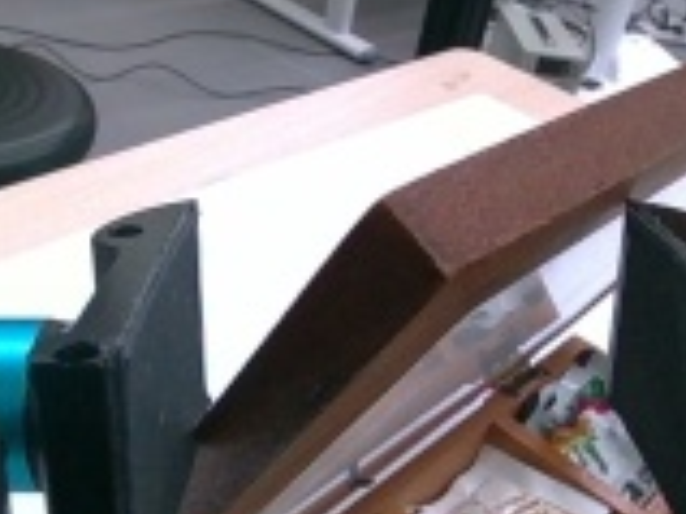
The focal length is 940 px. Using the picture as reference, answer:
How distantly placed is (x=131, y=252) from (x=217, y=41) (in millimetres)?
2396

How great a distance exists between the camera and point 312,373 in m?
0.090

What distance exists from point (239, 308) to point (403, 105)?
282mm

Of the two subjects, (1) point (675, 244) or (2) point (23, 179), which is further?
(2) point (23, 179)

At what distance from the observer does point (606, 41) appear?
7.527 feet

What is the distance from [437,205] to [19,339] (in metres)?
0.041

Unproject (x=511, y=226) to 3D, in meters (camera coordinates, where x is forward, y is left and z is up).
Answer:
(0.087, -0.016, 0.003)

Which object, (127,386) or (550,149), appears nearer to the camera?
(127,386)

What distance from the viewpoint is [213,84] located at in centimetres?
219.0

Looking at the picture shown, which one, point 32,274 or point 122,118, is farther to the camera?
point 122,118

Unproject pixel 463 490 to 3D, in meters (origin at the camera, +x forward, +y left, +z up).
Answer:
(0.310, -0.040, -0.077)

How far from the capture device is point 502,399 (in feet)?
1.108

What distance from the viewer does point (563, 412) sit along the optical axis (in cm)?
34.7

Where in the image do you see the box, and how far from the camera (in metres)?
(623,174), 0.102 metres

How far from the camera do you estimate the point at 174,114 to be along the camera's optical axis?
203.9 centimetres

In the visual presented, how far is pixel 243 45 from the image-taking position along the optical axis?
2.403 meters

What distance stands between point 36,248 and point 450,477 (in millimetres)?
238

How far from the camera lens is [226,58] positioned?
2.324m
